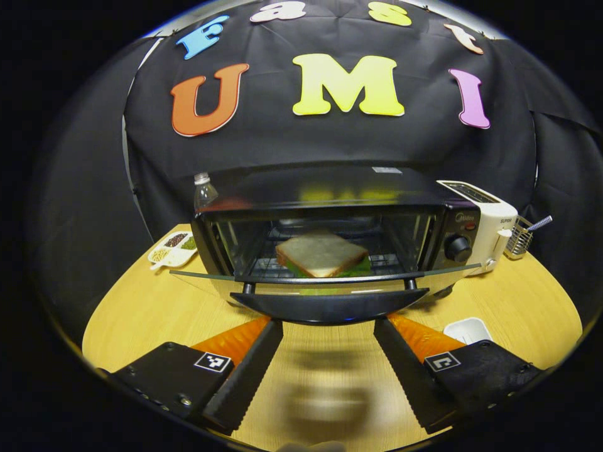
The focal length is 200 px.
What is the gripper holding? The gripper isn't clearly holding anything; its jaws are open.
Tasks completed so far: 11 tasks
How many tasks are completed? 11 tasks have been completed so far.
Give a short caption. Gripper facing an open toaster oven
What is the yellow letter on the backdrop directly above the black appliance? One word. M
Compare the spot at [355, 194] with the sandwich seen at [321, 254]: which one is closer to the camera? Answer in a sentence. The closer one is the spot at [355, 194].
